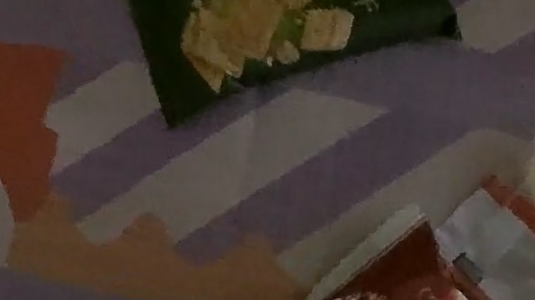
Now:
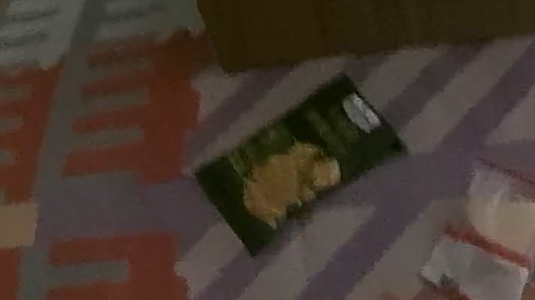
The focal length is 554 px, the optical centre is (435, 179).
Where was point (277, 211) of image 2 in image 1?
[229, 66]
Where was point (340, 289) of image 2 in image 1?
[291, 227]
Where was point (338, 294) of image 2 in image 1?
[286, 234]
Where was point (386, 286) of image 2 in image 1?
[367, 244]
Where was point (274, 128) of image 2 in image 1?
out of view
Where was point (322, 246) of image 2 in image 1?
[283, 146]
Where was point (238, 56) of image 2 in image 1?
out of view
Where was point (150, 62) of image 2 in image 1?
out of view
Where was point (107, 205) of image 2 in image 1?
out of view
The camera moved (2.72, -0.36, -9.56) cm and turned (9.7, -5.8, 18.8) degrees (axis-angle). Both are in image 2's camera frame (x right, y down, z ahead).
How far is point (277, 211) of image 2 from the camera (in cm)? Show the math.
Same point in image 1: (229, 66)
Lens distortion: too large to triangulate
Depth by eye ~ 23.3 cm
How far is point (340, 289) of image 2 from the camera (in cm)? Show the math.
Same point in image 1: (291, 227)
Lens distortion: small
With the camera's turn undone = (291, 227) rotated by (-9.7, 5.8, -18.8) degrees = (383, 356)
Parallax in y = 356 - 289 = 67 px
Pixels from centre = 356 - 179 = 177 px
Depth = (focal length * move down - pixels from centre * move ahead) / parallax = (554 * (-0.36) - 177 * (-9.56)) / 67 = (-199.44 - (-1692.12)) / 67 = 1492.68 / 67 = 22.3 cm
